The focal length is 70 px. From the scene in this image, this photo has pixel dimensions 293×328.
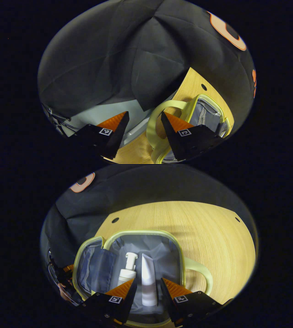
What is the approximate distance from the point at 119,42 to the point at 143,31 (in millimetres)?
176

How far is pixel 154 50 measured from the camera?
1.508 feet

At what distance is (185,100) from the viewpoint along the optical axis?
0.250m

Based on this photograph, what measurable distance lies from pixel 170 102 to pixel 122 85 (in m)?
0.535

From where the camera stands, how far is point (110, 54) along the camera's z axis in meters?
0.349

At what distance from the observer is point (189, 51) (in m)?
0.390

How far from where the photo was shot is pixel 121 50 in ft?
1.241

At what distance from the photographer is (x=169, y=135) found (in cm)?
7.5

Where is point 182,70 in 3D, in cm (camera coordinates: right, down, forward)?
(30.8, -13.2, 55.7)

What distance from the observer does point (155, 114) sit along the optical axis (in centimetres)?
14.3

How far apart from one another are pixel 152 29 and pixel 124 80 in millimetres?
491

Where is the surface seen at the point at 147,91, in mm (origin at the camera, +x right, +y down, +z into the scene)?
(9, 82, 713)

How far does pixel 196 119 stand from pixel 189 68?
0.443m

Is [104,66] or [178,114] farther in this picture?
[104,66]

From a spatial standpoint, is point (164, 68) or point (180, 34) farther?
point (164, 68)

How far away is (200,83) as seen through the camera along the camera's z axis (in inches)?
15.70

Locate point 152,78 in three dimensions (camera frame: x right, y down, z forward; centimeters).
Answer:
(5.2, -5.0, 61.8)

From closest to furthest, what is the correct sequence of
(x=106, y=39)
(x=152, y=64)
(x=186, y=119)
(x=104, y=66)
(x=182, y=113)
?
(x=186, y=119), (x=182, y=113), (x=106, y=39), (x=104, y=66), (x=152, y=64)

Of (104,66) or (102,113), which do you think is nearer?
(104,66)

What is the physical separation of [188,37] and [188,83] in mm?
341

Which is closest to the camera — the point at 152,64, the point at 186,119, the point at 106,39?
the point at 186,119

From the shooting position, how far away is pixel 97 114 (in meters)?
0.577

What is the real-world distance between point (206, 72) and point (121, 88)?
726 mm
